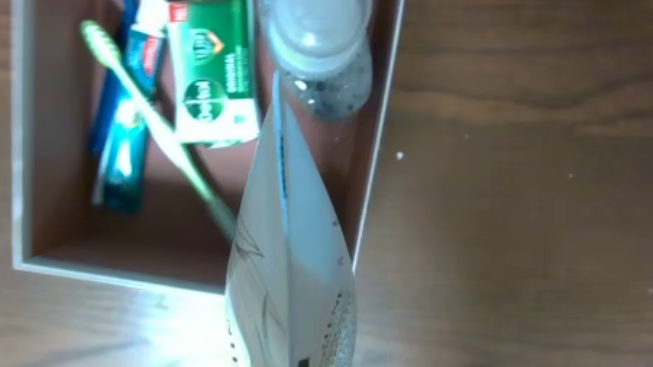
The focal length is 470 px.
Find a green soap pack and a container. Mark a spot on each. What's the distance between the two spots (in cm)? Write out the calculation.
Green soap pack: pixel (212, 23), depth: about 29.2 cm
Container: pixel (159, 248), depth: about 34.6 cm
Offset in the image plane: about 14.8 cm
Depth offset = 34.6 - 29.2 = 5.4 cm
Distance = sqrt(offset in the image plane^2 + depth offset^2) = sqrt(14.8^2 + 5.4^2) = 15.8 cm
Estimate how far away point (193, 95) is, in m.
0.301
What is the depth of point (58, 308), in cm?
37.3
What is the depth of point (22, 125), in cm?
25.1
